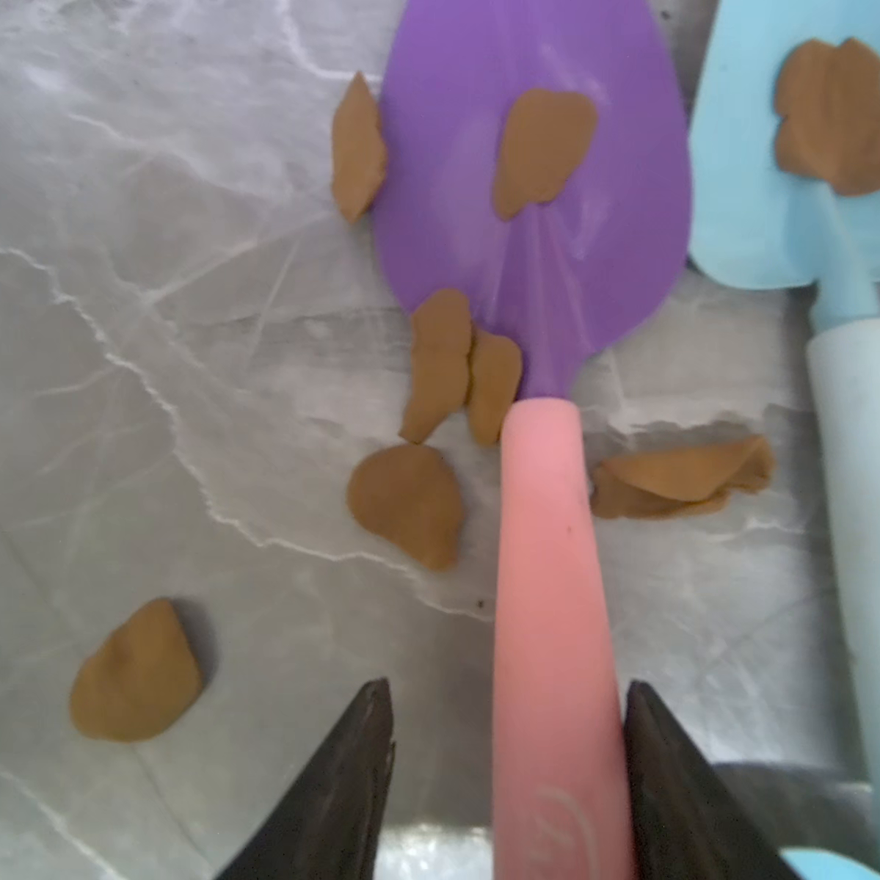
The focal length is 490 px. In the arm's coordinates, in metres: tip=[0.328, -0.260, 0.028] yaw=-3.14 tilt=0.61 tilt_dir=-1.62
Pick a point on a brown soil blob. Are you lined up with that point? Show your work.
Brown soil blob: at (841, 142)
Spot straight below the gripper: (503, 715)
Error right in the image ≈ 0.080 m
Error up in the image ≈ 0.117 m
Image right, in the arm's axes = (cos(yaw), sin(yaw)) = (cos(-3.14), sin(-3.14)) = (-1.000, -0.002)
Image up, in the arm's axes = (-sin(yaw), cos(yaw)) = (0.002, -1.000)
Move = error right * image right + error up * image up = 0.080 * (-1.000, -0.002) + 0.117 * (0.002, -1.000) = (-0.080, -0.117) m
Goal = tip + move = (0.328, -0.260) + (-0.080, -0.117) = (0.248, -0.377) m
Length of the move = sqrt((-0.080)^2 + (-0.117)^2) = 0.142 m
Lined up (within 0.02 m)? 0.142 >= 0.02, so no
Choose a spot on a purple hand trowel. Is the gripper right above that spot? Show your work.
Purple hand trowel: at (562, 277)
Spot straight below the gripper: (503, 715)
Error right in the image ≈ 0.014 m
Error up in the image ≈ 0.087 m
Image right, in the arm's axes = (cos(yaw), sin(yaw)) = (cos(-3.14), sin(-3.14)) = (-1.000, -0.002)
Image up, in the arm's axes = (-sin(yaw), cos(yaw)) = (0.002, -1.000)
Move = error right * image right + error up * image up = 0.014 * (-1.000, -0.002) + 0.087 * (0.002, -1.000) = (-0.014, -0.087) m
Goal = tip + move = (0.328, -0.260) + (-0.014, -0.087) = (0.314, -0.347) m
Length of the move = sqrt((-0.014)^2 + (-0.087)^2) = 0.088 m
Lined up (within 0.02 m)? 0.088 >= 0.02, so no
